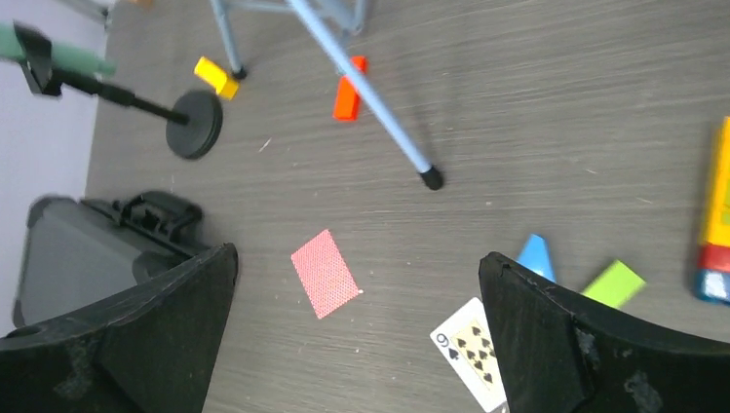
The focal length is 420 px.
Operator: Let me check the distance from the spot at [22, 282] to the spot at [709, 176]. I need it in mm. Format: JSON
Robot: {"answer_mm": 848}
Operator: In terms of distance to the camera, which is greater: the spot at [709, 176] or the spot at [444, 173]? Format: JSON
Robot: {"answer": "spot at [444, 173]"}
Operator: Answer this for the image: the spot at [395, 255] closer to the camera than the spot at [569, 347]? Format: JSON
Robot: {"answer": false}
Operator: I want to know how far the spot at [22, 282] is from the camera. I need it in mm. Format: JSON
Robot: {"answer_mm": 619}
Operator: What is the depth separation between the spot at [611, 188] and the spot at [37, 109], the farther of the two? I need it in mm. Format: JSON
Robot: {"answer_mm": 407}
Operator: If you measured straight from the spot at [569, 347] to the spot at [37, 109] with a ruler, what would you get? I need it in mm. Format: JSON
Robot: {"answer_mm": 977}
